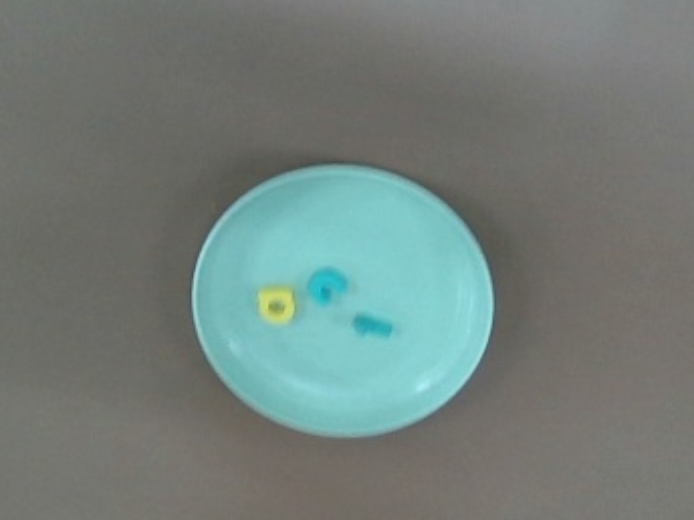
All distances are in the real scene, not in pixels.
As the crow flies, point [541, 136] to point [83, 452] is 414 millimetres.
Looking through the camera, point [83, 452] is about 609 millimetres away.
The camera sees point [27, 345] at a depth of 573 millimetres.
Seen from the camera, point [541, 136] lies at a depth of 490 millimetres.
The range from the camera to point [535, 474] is 595 millimetres.
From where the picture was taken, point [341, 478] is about 606 millimetres away.
